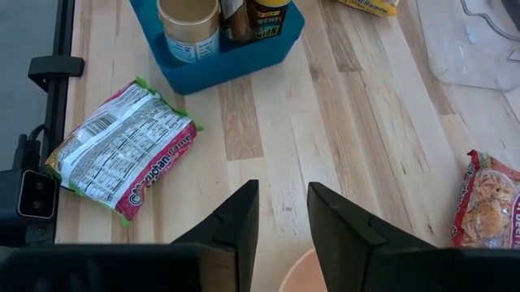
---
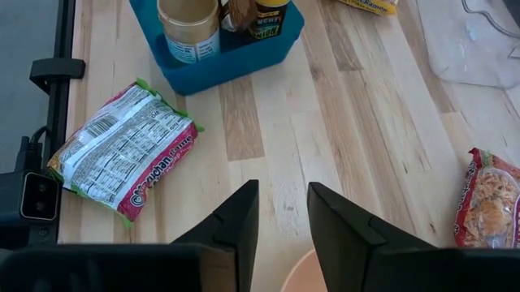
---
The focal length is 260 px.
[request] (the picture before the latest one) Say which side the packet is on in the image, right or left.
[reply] left
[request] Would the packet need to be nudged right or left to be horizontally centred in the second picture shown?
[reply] right
